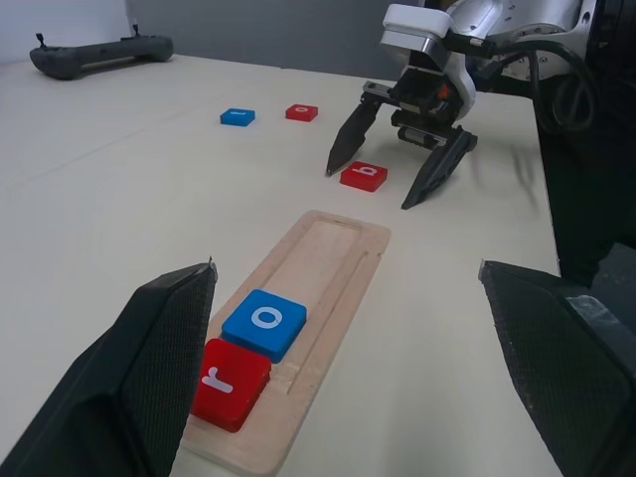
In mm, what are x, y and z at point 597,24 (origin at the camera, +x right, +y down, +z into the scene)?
(203, -158, 281)

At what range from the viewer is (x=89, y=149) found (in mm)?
355

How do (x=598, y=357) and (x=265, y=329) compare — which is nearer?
(x=598, y=357)

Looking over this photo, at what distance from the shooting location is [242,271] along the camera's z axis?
22.7 centimetres

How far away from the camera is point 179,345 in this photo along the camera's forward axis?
3.05 inches

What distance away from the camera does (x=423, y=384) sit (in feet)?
0.545

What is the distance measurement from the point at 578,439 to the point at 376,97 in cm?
29.5

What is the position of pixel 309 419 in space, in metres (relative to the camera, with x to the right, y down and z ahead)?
(-0.003, 0.070, 0.153)

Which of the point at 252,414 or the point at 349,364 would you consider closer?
the point at 252,414

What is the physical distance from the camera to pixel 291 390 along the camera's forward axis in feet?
0.476

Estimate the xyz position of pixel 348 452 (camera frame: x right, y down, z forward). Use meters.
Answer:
(0.011, 0.077, 0.143)

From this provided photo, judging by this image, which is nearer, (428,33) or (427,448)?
(427,448)

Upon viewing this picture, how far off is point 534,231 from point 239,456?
9.42 inches

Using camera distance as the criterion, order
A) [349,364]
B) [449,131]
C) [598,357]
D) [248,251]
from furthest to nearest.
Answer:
1. [449,131]
2. [248,251]
3. [349,364]
4. [598,357]

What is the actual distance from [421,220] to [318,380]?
0.157 meters

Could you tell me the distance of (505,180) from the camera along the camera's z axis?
33.3 cm

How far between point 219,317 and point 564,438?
0.137 metres

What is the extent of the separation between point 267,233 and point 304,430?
5.34 inches

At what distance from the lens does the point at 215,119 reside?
438 millimetres

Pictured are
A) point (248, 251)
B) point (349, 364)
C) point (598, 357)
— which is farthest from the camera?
point (248, 251)

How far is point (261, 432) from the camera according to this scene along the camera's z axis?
132 mm

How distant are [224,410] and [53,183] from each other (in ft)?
0.869

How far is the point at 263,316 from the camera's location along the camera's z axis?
0.508 ft
